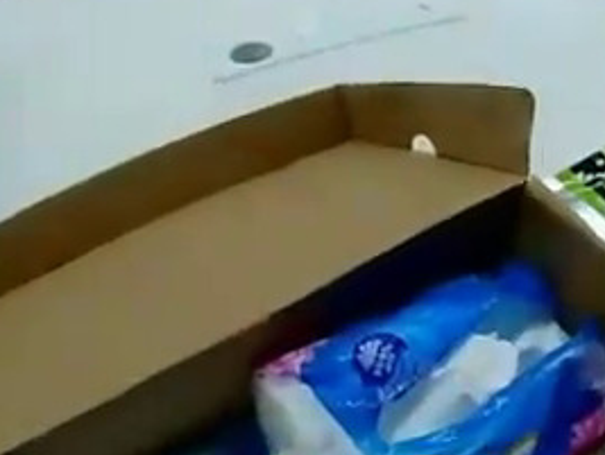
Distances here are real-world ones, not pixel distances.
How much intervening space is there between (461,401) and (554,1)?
2.002 ft

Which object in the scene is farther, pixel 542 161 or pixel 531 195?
pixel 542 161

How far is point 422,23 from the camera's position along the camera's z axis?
460mm

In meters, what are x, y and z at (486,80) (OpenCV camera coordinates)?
(0.159, -0.133, 0.388)

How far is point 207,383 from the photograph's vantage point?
0.15 meters

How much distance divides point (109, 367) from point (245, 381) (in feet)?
0.16

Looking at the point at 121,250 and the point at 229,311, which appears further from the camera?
the point at 121,250

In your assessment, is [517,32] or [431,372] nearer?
[431,372]

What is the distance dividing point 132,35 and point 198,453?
448mm

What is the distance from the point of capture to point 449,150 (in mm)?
230

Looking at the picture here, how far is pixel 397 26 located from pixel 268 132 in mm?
252

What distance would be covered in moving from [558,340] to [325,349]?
91mm

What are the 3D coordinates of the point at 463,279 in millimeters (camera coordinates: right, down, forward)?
(64, 21, 182)

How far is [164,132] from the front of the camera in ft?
1.16

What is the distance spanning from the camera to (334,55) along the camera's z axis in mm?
416

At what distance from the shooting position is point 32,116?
1.272 feet

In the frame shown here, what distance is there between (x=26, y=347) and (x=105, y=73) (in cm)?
32.1

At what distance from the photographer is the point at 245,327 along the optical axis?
0.15m

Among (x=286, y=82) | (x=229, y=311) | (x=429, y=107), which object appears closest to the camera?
(x=229, y=311)

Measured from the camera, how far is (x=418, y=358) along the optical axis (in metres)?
0.14

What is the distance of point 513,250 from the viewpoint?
0.20 meters

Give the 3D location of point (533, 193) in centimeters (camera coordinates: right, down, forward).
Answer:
(9.4, -1.5, 18.0)

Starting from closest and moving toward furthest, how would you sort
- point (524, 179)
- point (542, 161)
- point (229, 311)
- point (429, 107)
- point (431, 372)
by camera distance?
point (431, 372) < point (229, 311) < point (524, 179) < point (429, 107) < point (542, 161)
